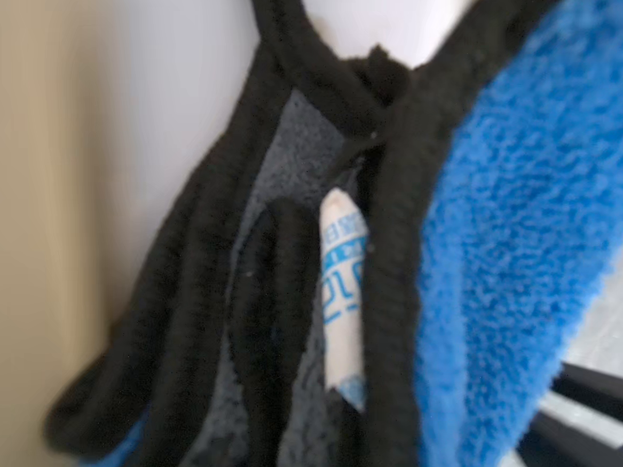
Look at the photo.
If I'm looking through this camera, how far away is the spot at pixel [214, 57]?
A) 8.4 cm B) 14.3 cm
A

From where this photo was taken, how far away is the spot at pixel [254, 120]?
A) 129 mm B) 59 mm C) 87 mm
C

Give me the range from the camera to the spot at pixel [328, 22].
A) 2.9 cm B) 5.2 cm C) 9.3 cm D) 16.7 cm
C

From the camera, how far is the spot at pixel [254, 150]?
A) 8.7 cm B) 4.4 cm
A

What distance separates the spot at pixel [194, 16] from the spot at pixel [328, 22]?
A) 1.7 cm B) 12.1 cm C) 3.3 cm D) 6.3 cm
C

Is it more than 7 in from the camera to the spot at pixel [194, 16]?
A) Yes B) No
B

